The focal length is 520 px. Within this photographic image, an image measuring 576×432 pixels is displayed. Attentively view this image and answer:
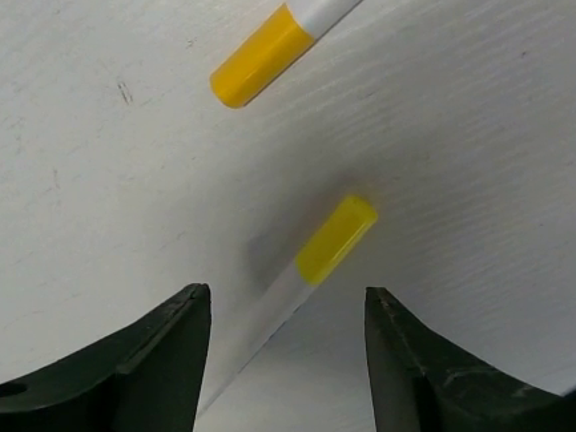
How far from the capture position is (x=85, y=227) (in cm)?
18.2

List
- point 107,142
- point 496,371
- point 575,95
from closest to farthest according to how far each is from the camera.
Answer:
point 496,371 < point 575,95 < point 107,142

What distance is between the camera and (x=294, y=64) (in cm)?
15.0

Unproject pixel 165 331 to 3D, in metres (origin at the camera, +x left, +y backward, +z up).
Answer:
(0.025, -0.105, -0.023)

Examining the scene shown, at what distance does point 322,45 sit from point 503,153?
0.06 m

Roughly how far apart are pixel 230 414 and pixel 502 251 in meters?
0.13

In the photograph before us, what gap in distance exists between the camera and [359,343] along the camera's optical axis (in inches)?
7.50

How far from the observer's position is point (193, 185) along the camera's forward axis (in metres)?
0.17

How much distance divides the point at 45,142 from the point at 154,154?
3.6cm

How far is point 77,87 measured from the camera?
161 mm

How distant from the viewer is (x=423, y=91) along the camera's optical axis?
0.489 ft

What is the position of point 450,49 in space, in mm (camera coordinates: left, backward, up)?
(-45, -143, 46)

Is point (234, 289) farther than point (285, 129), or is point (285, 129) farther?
point (234, 289)

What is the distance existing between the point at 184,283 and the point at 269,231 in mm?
39

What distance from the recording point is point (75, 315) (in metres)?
0.20

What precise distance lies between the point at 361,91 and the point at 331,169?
25 millimetres

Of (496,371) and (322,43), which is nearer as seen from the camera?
(496,371)

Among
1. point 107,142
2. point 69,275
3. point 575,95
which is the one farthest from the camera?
point 69,275

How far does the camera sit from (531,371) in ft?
0.61

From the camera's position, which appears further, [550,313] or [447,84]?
[550,313]

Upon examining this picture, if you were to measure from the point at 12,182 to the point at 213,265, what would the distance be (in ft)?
0.24

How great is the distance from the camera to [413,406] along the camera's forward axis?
0.08 metres

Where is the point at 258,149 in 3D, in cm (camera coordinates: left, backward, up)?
(0.9, -16.3, 2.0)
